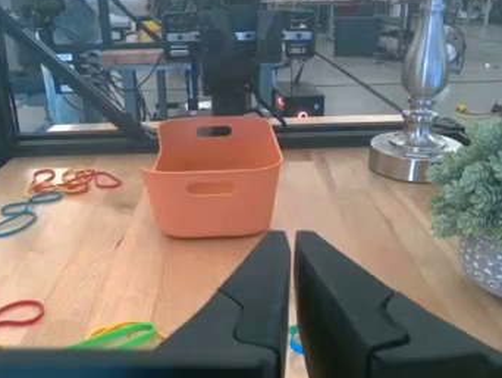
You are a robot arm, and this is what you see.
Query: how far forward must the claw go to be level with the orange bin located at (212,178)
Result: About 33.1 centimetres.
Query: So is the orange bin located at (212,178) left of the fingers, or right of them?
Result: Left, as far as I can tell.
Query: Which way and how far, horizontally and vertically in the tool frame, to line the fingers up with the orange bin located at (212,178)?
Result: You'd move 4.1 centimetres left and 9.6 centimetres down.
